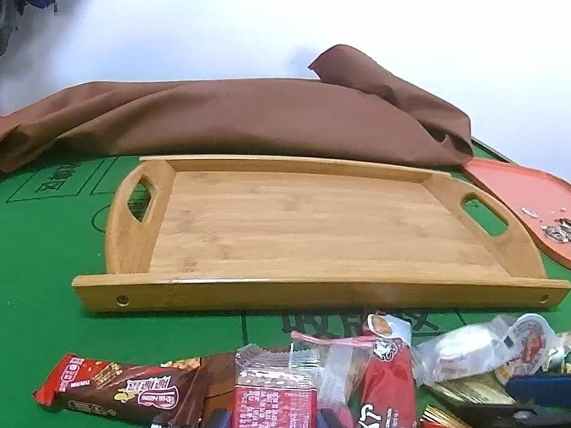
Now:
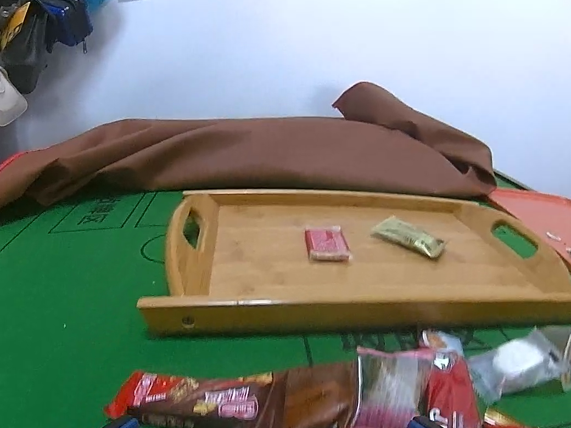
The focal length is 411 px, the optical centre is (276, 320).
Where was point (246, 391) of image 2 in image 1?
[167, 379]
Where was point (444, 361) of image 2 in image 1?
[386, 350]
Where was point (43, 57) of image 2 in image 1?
[13, 20]
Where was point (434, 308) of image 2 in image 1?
[387, 289]
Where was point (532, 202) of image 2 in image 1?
[511, 175]
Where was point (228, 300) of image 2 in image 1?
[163, 279]
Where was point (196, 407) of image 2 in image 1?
[117, 395]
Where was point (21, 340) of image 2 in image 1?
out of view
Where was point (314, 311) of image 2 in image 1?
[253, 290]
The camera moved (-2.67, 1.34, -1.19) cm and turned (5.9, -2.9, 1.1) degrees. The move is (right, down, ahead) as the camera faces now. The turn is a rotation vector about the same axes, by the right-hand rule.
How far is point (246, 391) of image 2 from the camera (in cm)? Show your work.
In image 1: (167, 379)
Lens distortion: small
With the camera's turn undone = (167, 379) rotated by (-5.9, 2.9, -1.1) degrees = (189, 424)
Parallax in x = 189 - 246 = -57 px
Pixels from centre = 189 - 276 = -87 px
Depth = (focal length · move right - pixels from centre · move ahead) / parallax = (411 · (-2.67) - (-87) · (-1.19)) / (-57) = (-1097.37 - 103.53) / (-57) = -1200.9 / (-57) = 21.1 cm
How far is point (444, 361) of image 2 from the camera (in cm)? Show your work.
In image 1: (386, 350)
Lens distortion: too large to triangulate
Estimated depth ≈ 22.8 cm
